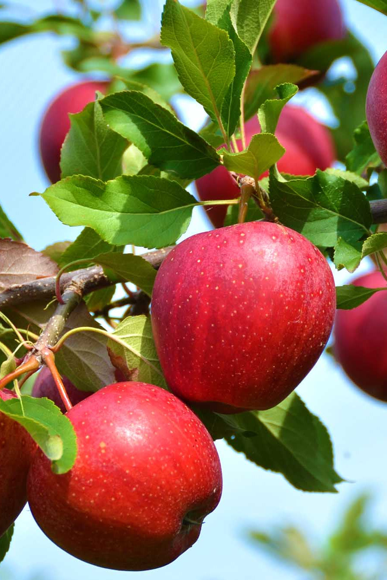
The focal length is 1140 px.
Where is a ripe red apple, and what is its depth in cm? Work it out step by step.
Location: (130, 480)
Edge pixels: (69, 551), (187, 408)
Size in the image = sqrt((187 - 69)^2 + (551 - 408)^2) = 185 px
Real size ≈ 7.0 cm
Depth = focal length * real size / size in the image = 1140 * 7.0 / 185 = 43.1 cm
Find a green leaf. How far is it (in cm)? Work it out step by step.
Location: (125, 207)
Edge pixels: (42, 196), (189, 217)
Size in the image = sqrt((189 - 42)^2 + (217 - 196)^2) = 148 px
Real size ≈ 6.3 cm
Depth = focal length * real size / size in the image = 1140 * 6.3 / 148 = 48.5 cm
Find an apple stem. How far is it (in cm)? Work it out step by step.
Location: (56, 377)
Edge pixels: (44, 348), (69, 410)
Size in the image = sqrt((69 - 44)^2 + (410 - 348)^2) = 67 px
Real size ≈ 2.7 cm
Depth = focal length * real size / size in the image = 1140 * 2.7 / 67 = 45.9 cm
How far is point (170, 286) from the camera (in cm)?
45.7
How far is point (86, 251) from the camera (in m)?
0.57
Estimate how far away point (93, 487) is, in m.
0.42
